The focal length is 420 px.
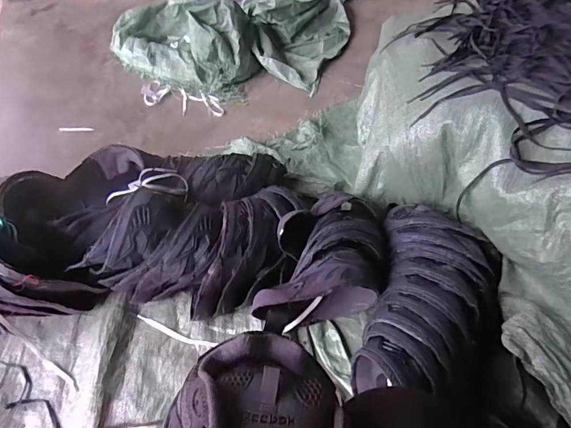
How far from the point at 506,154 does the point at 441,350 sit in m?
0.316

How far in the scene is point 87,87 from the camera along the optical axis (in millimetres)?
1403

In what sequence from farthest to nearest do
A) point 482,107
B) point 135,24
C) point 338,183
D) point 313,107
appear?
1. point 135,24
2. point 313,107
3. point 338,183
4. point 482,107

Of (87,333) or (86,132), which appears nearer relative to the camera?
(87,333)

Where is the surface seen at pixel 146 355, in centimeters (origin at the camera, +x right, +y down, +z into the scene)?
(-26.1, 26.5, 78.1)

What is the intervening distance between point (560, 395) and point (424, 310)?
198 millimetres

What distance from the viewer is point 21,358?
79.8 centimetres

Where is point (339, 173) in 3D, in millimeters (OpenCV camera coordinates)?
(133, -100, 1042)

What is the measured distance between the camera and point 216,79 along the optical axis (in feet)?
4.294

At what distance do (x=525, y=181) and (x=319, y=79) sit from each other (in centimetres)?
81.4

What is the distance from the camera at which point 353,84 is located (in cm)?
132.6

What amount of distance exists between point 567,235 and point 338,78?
0.905 metres

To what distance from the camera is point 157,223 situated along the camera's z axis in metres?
0.716

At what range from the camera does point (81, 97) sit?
136.8 centimetres

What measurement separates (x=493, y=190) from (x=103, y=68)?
133.5 cm

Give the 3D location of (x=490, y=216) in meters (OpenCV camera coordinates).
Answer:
(0.334, 0.004, 0.691)

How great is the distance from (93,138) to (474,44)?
1.022 m

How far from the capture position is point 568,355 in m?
0.579

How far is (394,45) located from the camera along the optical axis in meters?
0.850

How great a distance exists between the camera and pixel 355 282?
2.174ft

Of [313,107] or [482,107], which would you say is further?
[313,107]

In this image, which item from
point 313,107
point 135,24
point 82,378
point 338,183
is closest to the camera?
point 82,378

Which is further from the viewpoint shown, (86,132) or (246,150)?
(86,132)
